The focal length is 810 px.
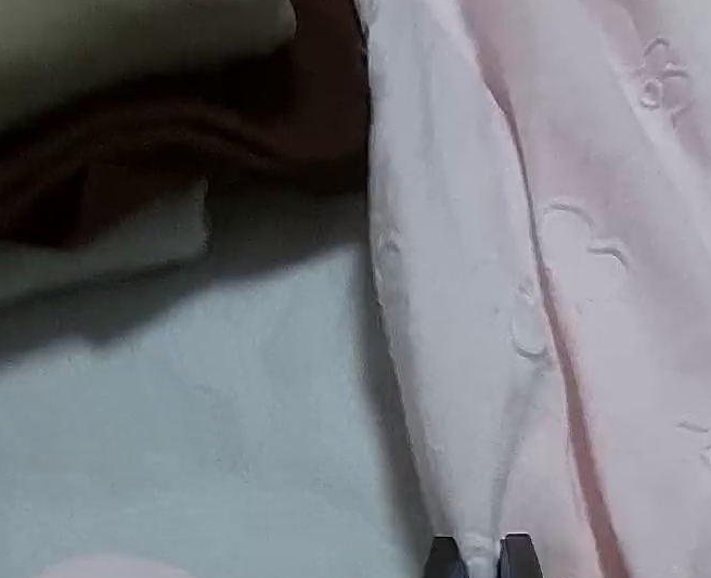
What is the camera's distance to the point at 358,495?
0.177 m

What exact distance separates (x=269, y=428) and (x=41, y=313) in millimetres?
67

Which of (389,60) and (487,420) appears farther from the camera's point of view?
(389,60)

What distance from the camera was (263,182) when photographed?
8.43 inches

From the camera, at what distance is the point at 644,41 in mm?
228

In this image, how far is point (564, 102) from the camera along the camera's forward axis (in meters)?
0.199

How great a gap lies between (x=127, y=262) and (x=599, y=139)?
0.395 feet

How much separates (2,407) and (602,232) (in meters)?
0.151

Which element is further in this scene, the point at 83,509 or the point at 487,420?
the point at 83,509

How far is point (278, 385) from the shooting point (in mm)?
190

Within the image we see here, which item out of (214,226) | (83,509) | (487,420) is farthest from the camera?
(214,226)

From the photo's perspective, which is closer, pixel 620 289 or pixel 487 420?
pixel 487 420

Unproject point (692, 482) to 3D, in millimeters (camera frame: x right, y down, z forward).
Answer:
(69, 40, 152)

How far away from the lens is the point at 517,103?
20.1 cm

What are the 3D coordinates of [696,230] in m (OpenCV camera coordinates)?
(0.085, -0.016, 0.188)

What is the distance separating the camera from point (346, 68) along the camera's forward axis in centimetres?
20.3

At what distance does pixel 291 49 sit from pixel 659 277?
0.106 meters

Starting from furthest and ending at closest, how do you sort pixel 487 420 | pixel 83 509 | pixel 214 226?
pixel 214 226, pixel 83 509, pixel 487 420

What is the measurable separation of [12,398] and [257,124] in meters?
0.088

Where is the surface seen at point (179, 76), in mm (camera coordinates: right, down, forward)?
(-39, -46, 170)

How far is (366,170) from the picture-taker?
0.205m

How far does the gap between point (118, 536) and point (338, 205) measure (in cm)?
10.2

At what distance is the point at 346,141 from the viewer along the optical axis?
195 mm
